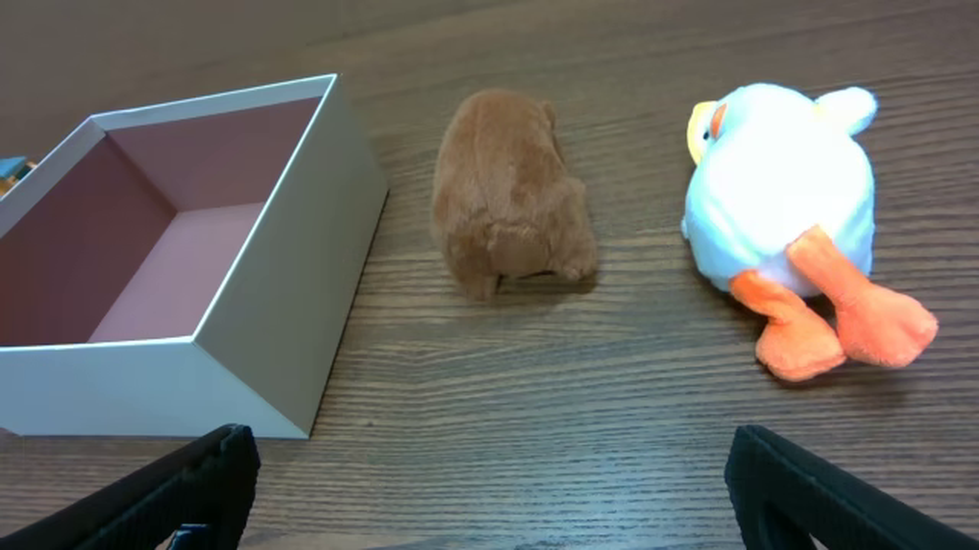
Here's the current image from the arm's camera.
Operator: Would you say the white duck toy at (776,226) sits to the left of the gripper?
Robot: No
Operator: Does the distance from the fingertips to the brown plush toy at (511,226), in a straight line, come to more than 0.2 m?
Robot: No
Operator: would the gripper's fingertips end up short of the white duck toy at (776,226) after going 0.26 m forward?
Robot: No
